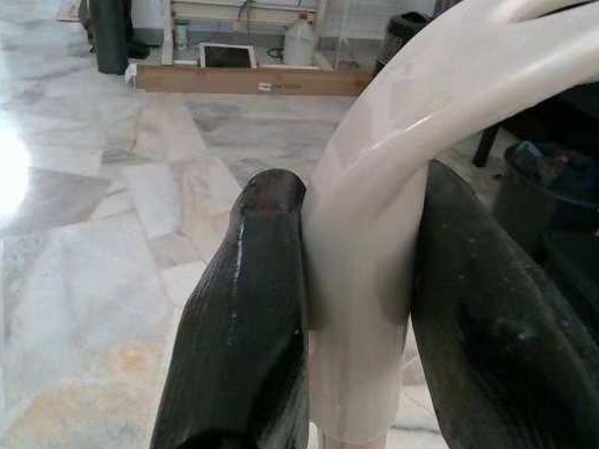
Q: Has pixel (396, 270) got more than 0.06 metres of space between it and the camera?
[A] Yes
[B] No
A: A
Q: pixel (449, 17) further than 0.1 metres from cam
[A] No
[B] Yes
A: A
Q: Less than 0.14 metres from the camera: is that where pixel (385, 318) is?
[A] Yes
[B] No
A: A
Q: Estimate the distance from the camera to pixel (84, 316).
[A] 0.938 metres
[B] 0.496 metres
[C] 0.263 metres
[D] 0.139 metres
A: A
Q: does pixel (331, 259) sit further than 0.043 metres away from the lens
[A] No
[B] Yes
A: B
